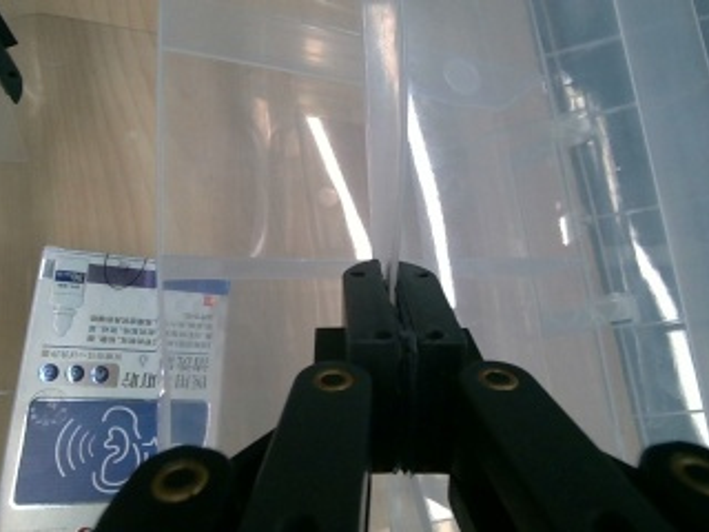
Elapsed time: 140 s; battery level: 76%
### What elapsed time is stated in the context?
The stated elapsed time is 140 s.

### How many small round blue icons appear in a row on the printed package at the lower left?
Three icons

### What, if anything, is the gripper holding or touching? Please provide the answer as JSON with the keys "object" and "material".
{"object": "upright wall or edge of a clear container", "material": "transparent plastic"}

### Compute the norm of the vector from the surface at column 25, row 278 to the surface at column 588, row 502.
~27.3 centimetres

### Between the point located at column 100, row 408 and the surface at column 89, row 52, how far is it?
~20.7 centimetres

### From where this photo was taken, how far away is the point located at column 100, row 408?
~21.3 centimetres

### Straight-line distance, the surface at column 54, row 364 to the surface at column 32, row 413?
~2.1 centimetres

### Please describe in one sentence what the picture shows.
A black two-fingered gripper is positioned over a clear plastic container with compartments, beside a blue-and-white printed package on a wooden surface.

